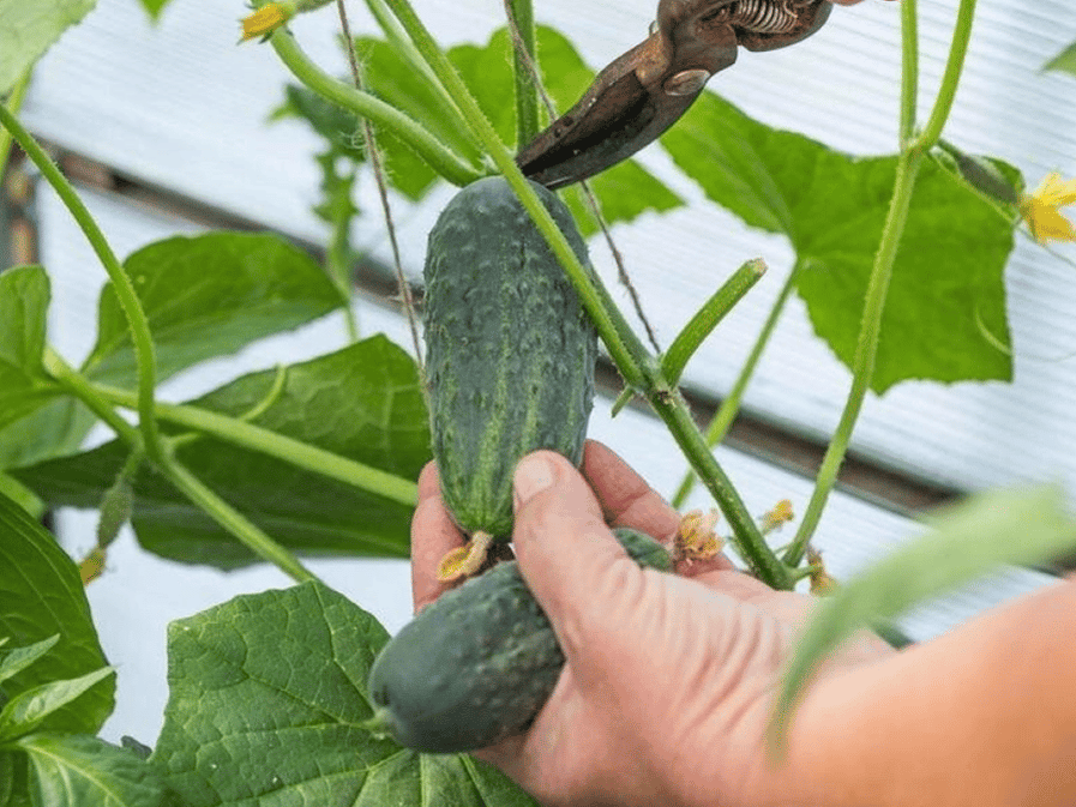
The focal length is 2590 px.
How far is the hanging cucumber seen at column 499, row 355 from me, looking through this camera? I'd estimate 31.3 in.
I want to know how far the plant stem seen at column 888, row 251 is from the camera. That's 34.6 in.
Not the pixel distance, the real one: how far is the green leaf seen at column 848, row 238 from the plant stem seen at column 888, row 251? It's about 5.8 in.
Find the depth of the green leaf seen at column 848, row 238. 40.4 in, roughly.
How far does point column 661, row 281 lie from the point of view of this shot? 47.7 in.
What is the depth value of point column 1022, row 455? 44.4 in, roughly.
